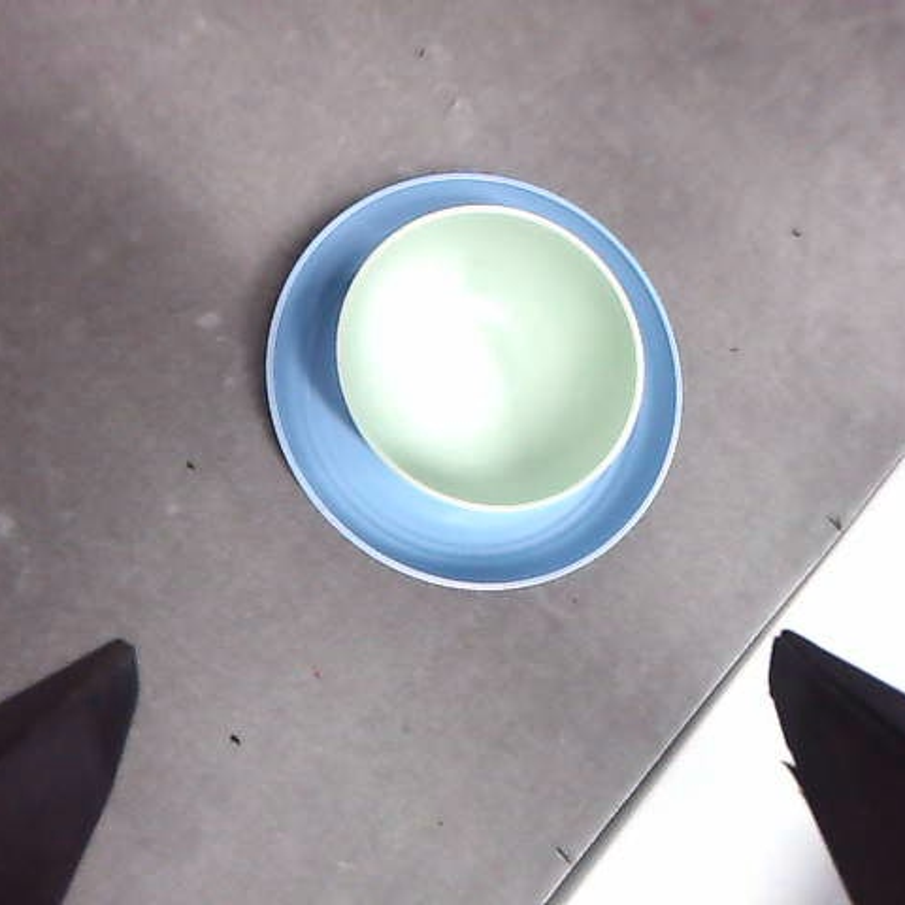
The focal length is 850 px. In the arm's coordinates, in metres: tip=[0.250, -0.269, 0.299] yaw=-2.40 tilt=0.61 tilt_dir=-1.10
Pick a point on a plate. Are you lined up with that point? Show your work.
Plate: at (408, 519)
Going straight down, the gripper lands at: (350, 655)
Gap right in the picture ≈ 0.026 m
Gap up in the picture ≈ 0.062 m
Picture right, in the arm's axes = (cos(yaw), sin(yaw)) = (cos(-2.40), sin(-2.40)) = (-0.737, -0.675)
Picture up, in the arm's axes = (-sin(yaw), cos(yaw)) = (0.675, -0.737)
Move = gap right × picture right + gap up × picture up = 0.026 × (-0.737, -0.675) + 0.062 × (0.675, -0.737) = (0.023, -0.063) m
Target = tip + move = (0.250, -0.269) + (0.023, -0.063) = (0.273, -0.332) m
Distance to move = √(0.023² + (-0.063)²) = 0.067 m
Lined up (within 0.02 m)? 0.067 ≥ 0.02, so no
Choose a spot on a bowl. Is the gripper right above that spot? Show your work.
Bowl: at (491, 357)
Going straight down, the gripper lands at: (350, 655)
Gap right in the picture ≈ 0.066 m
Gap up in the picture ≈ 0.143 m
Picture right, in the arm's axes = (cos(yaw), sin(yaw)) = (cos(-2.40), sin(-2.40)) = (-0.737, -0.675)
Picture up, in the arm's axes = (-sin(yaw), cos(yaw)) = (0.675, -0.737)
Move = gap right × picture right + gap up × picture up = 0.066 × (-0.737, -0.675) + 0.143 × (0.675, -0.737) = (0.048, -0.150) m
Target = tip + move = (0.250, -0.269) + (0.048, -0.150) = (0.298, -0.419) m
Distance to move = √(0.048² + (-0.150)²) = 0.157 m
Lined up (within 0.02 m)? 0.157 ≥ 0.02, so no
